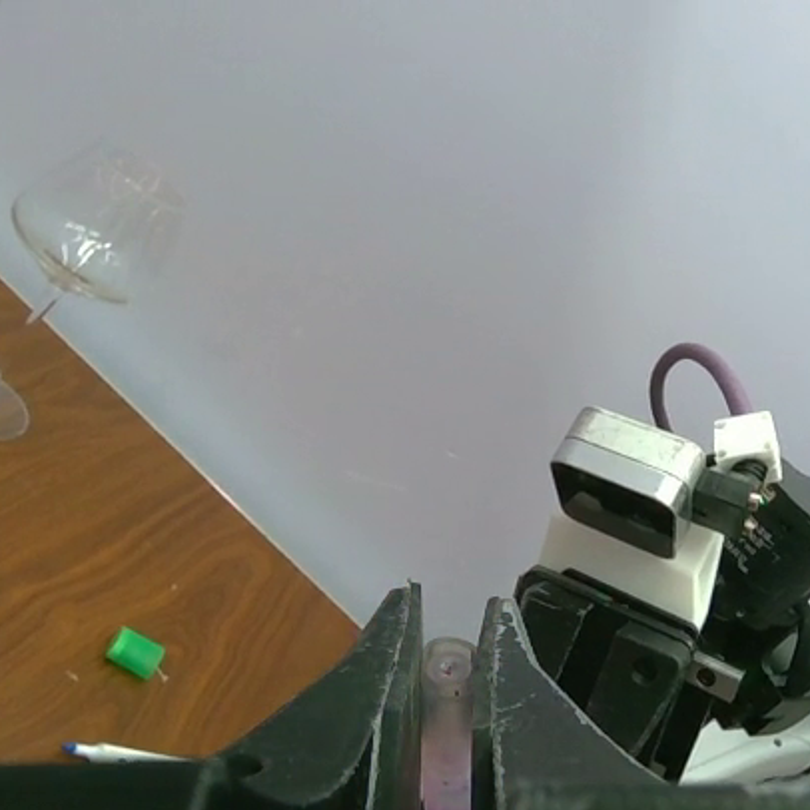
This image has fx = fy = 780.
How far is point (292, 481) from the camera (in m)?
0.783
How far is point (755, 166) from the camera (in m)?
0.649
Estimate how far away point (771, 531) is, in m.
0.297
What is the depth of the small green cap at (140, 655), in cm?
49.3
